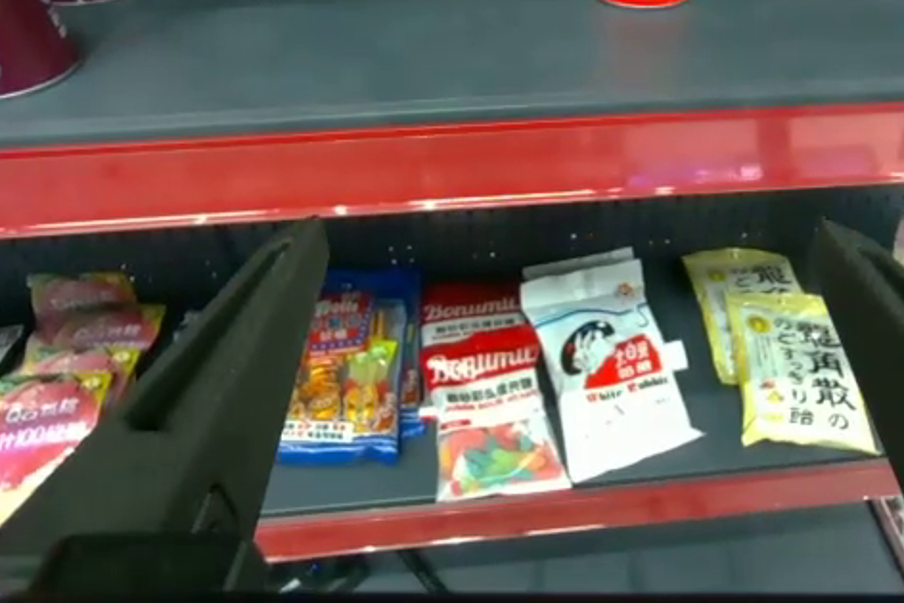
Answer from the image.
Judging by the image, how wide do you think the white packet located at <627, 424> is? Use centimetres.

~12.6 centimetres

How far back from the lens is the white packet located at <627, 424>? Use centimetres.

~62.7 centimetres

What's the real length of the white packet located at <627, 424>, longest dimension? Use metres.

~0.212 metres

